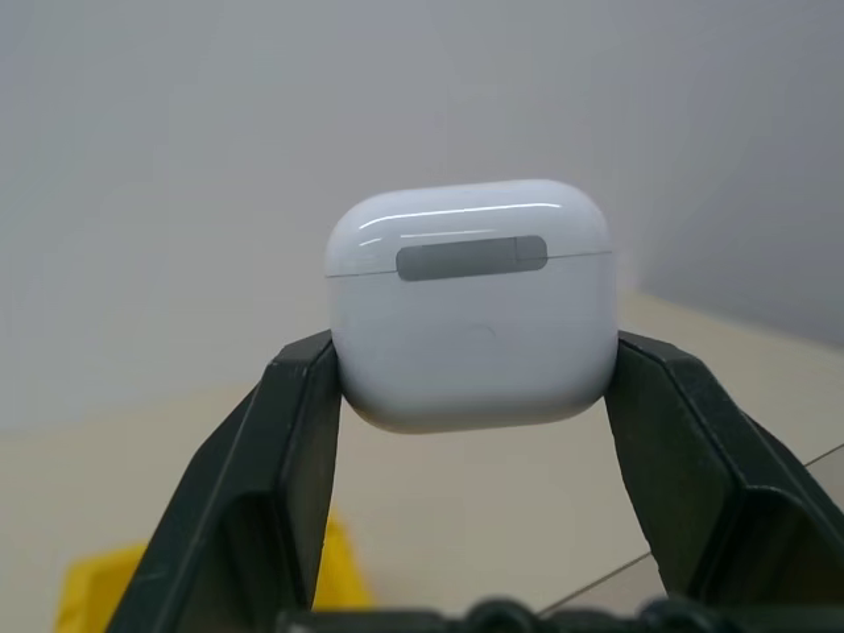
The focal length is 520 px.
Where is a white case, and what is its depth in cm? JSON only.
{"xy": [472, 290], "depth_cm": 8.5}
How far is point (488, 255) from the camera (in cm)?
8.5
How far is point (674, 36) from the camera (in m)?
0.77
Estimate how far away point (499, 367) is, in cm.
8.6
